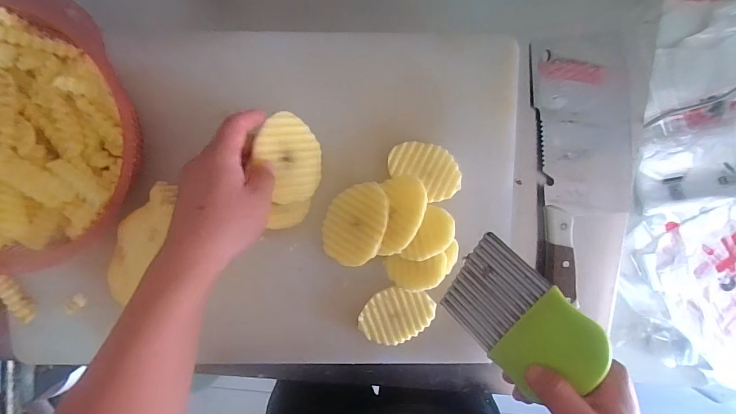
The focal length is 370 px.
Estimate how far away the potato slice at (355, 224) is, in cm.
38.7
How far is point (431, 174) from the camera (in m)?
0.392
